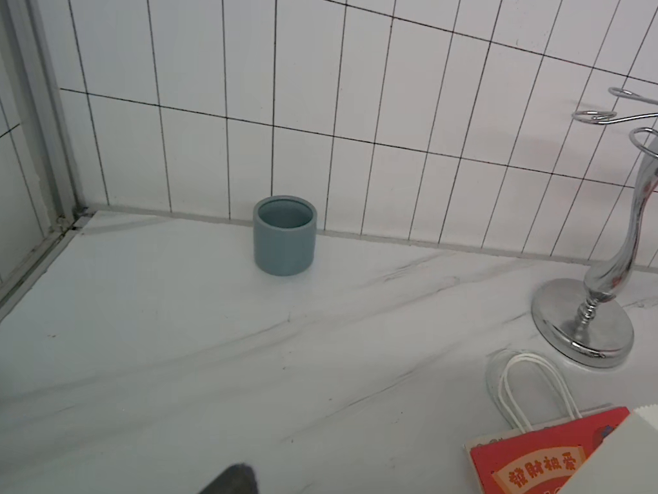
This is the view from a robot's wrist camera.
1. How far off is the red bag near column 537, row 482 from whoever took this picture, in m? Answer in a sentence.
Measured from the camera, the red bag near column 537, row 482 is 0.377 metres away.
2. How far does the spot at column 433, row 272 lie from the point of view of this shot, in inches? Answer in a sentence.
The spot at column 433, row 272 appears at a camera distance of 23.7 inches.
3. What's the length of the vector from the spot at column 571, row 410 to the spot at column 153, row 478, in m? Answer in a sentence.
The 3D distance between the spot at column 571, row 410 and the spot at column 153, row 478 comes to 0.403 metres.
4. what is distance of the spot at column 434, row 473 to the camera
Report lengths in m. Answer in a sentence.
From where the picture was taken, the spot at column 434, row 473 is about 0.393 metres away.
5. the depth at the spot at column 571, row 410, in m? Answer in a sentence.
The spot at column 571, row 410 lies at roughly 0.443 metres from the camera.
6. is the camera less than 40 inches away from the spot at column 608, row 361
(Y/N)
Y
